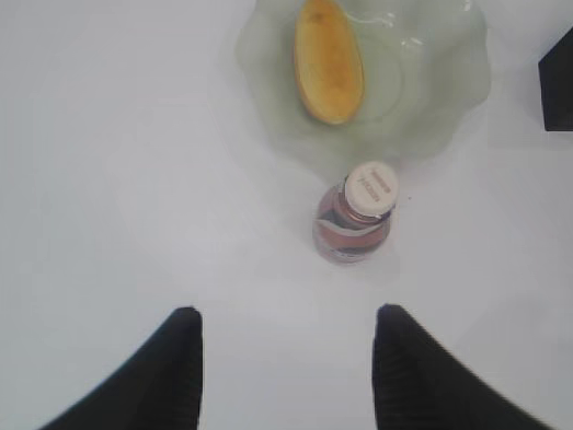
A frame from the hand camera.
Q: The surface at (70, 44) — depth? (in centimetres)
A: 52.3 centimetres
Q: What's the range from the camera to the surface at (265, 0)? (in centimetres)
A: 47.7 centimetres
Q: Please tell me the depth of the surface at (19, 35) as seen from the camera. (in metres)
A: 0.525 metres
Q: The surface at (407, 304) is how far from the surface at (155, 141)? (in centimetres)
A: 27.2 centimetres
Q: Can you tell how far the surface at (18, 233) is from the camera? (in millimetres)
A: 483 millimetres
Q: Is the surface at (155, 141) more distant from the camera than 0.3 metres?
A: yes
